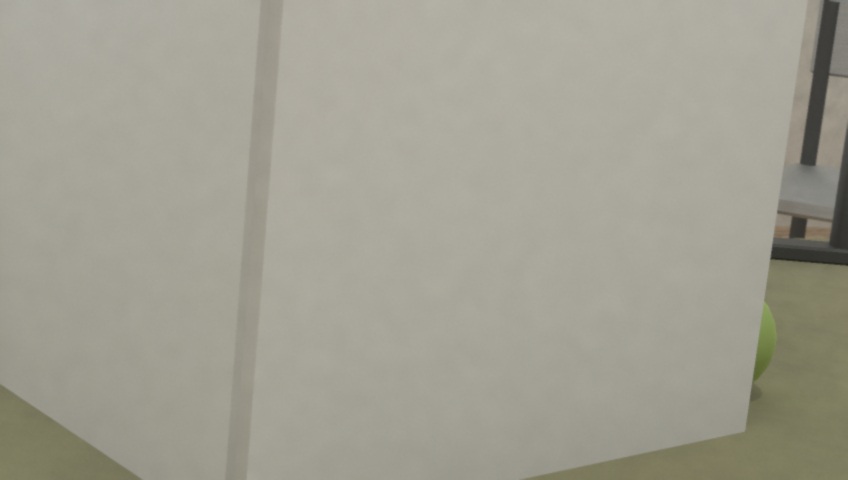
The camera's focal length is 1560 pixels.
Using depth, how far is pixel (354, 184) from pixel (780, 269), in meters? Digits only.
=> 0.629
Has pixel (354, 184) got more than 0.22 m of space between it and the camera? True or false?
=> true
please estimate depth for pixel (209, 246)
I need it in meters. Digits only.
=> 0.556
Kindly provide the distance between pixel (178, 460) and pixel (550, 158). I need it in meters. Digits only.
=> 0.185
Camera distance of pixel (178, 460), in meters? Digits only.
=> 0.582
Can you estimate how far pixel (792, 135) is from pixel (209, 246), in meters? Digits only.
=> 4.326
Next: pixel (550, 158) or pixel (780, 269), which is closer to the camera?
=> pixel (550, 158)
